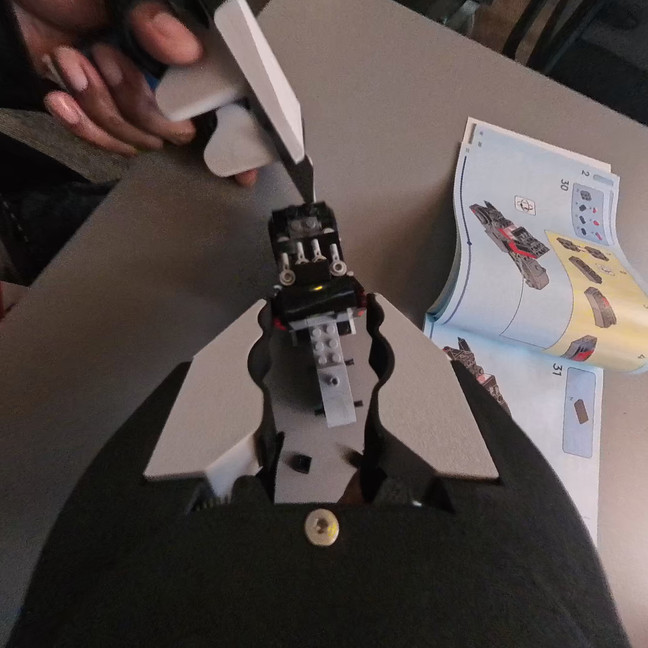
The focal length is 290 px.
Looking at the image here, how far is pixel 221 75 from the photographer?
0.13m

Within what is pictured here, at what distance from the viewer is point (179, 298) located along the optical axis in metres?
0.18

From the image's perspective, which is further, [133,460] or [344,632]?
[133,460]

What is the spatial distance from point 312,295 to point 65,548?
0.339 feet

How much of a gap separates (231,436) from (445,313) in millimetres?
140

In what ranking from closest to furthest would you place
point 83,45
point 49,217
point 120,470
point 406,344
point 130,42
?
point 120,470 < point 406,344 < point 130,42 < point 83,45 < point 49,217

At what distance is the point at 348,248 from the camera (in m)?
0.20

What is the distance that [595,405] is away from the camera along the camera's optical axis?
191mm

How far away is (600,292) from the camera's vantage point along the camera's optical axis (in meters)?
0.17

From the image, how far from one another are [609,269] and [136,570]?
0.895ft

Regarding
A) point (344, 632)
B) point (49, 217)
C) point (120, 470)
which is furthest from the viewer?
point (49, 217)

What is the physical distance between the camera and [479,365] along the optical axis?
0.621 ft

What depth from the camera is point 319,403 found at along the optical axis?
17.6cm

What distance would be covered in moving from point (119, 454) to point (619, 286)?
260 millimetres

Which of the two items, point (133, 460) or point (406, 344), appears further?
point (406, 344)

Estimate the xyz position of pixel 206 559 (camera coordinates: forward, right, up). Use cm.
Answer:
(4.5, -1.9, -3.8)

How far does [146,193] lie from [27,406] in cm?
14.6

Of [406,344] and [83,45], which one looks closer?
[406,344]

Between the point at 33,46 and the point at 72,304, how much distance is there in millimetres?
137

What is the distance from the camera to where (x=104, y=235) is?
187mm

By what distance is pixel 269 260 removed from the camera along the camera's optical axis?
0.638 ft

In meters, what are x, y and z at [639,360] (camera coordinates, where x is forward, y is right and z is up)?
(0.168, 0.182, -0.021)

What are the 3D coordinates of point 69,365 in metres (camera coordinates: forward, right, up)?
(0.166, -0.148, -0.024)
